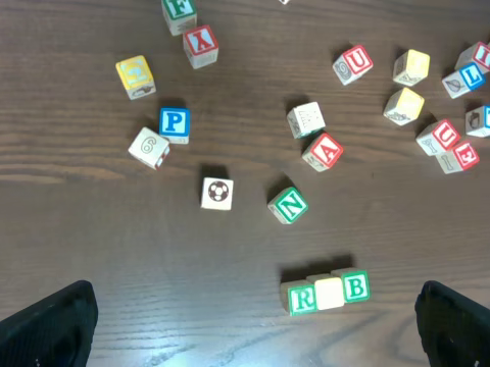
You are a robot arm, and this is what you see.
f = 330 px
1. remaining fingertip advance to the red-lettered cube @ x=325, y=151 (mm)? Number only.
275
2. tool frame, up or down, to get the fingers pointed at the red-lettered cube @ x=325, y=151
down
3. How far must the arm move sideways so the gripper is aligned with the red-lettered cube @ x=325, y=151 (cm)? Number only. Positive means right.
7.9
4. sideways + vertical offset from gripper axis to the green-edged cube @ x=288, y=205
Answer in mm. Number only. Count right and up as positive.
37, -104
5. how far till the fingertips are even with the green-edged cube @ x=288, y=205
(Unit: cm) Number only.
23.6
